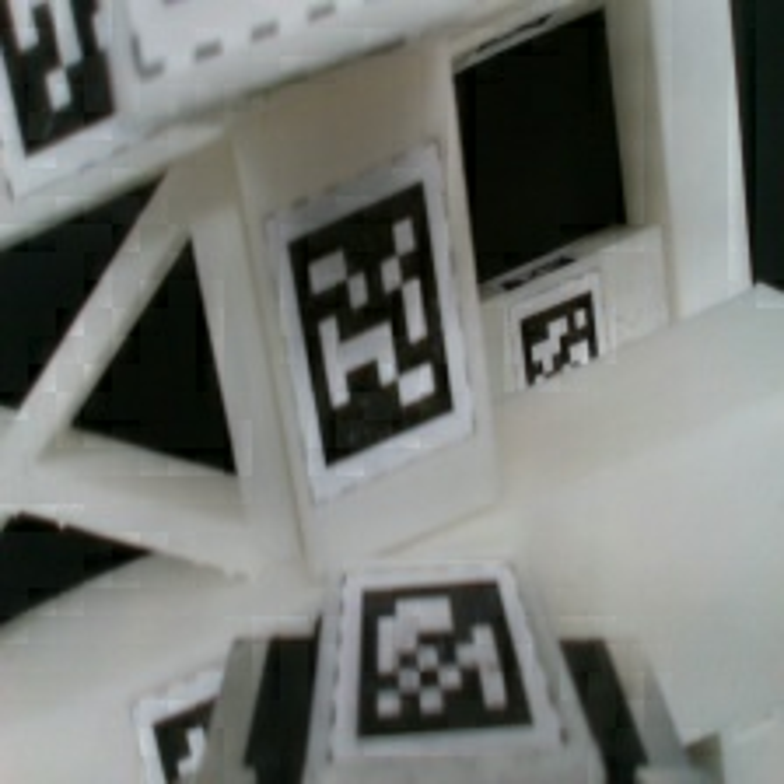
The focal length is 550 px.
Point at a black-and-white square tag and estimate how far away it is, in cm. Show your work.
Location: (372, 323)
Edge pixels: (289, 336), (455, 312)
Size in pixels = sqrt((455 - 289)^2 + (336 - 312)^2) = 168 px
True size ≈ 2.4 cm
Depth = focal length * true size / size in pixels = 550 * 2.4 / 168 = 7.9 cm
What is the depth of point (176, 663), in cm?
8.7
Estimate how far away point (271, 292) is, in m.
0.079
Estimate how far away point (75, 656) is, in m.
0.094
